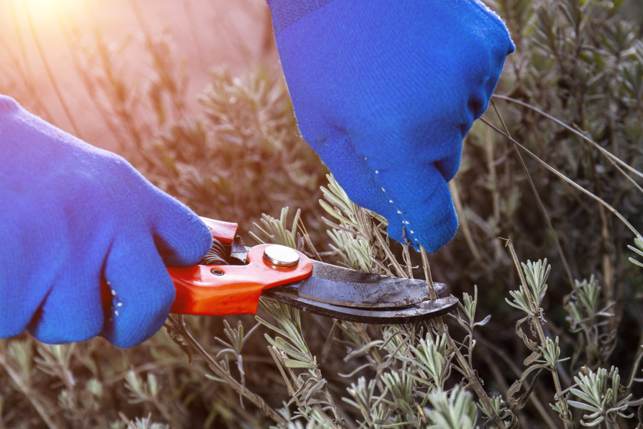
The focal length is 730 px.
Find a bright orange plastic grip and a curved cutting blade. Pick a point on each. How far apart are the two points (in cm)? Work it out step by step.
Bright orange plastic grip: pixel (231, 280), depth: about 32.1 cm
Curved cutting blade: pixel (359, 313), depth: about 30.6 cm
Offset in the image plane: about 5.7 cm
Depth offset = 32.1 - 30.6 = 1.5 cm
Distance = sqrt(offset in the image plane^2 + depth offset^2) = sqrt(5.7^2 + 1.5^2) = 5.9 cm
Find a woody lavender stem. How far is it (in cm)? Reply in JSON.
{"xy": [539, 331], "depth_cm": 29.3}
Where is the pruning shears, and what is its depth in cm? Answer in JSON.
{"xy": [296, 285], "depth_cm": 32.5}
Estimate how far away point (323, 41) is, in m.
0.314
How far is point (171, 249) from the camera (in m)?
0.325
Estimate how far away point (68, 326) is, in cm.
30.4
